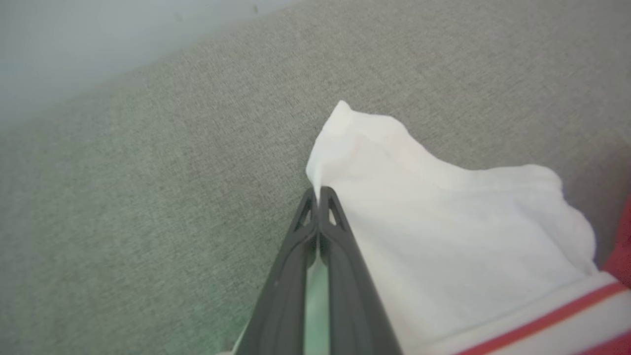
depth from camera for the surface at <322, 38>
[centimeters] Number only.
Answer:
16.0
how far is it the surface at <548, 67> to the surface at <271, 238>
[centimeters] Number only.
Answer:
21.8
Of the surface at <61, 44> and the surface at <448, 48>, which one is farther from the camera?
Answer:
surface at <61, 44>
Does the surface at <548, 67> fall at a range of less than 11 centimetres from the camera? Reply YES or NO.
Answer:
NO.
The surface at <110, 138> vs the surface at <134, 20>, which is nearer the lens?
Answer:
surface at <110, 138>
